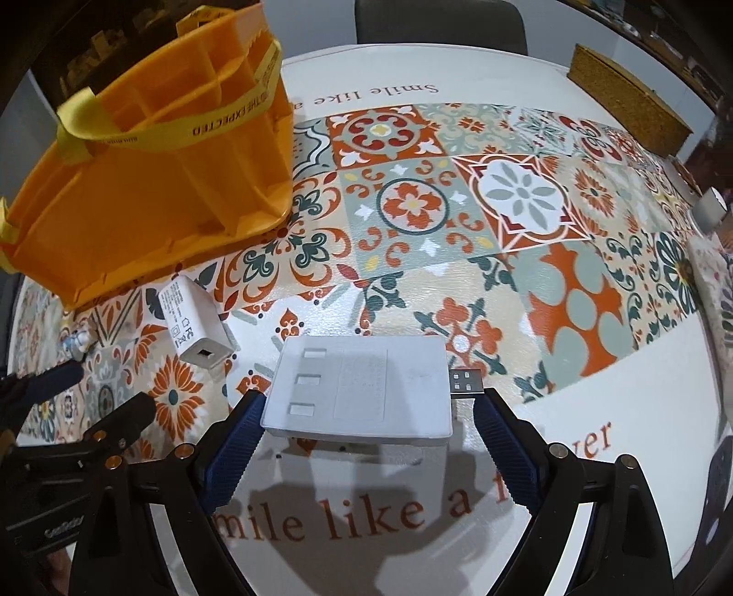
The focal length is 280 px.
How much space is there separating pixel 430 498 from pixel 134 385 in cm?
21.5

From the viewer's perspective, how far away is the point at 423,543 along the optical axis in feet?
0.371

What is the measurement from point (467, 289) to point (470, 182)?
94 millimetres

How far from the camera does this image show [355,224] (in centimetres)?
18.0

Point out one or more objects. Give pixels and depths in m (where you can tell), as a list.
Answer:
- orange organizer [138, 197]
- white USB hub [362, 390]: 0.110 m
- white charger [195, 321]: 0.127 m
- desk [641, 412]

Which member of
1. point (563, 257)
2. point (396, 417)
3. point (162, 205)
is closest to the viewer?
point (396, 417)

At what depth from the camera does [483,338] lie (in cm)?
14.9

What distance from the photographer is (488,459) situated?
12.7cm

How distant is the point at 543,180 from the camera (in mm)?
190

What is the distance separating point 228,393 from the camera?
5.82 inches

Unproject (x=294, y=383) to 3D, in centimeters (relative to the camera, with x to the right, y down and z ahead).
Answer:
(-3.2, 2.9, 11.5)

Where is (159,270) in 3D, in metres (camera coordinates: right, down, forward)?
(-0.175, -0.038, 0.185)

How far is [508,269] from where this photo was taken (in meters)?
0.163

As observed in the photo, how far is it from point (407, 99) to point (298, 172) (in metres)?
0.161

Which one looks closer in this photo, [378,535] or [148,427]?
[378,535]

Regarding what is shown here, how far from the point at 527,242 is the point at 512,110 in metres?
0.209

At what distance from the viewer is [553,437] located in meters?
0.126

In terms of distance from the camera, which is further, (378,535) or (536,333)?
(536,333)
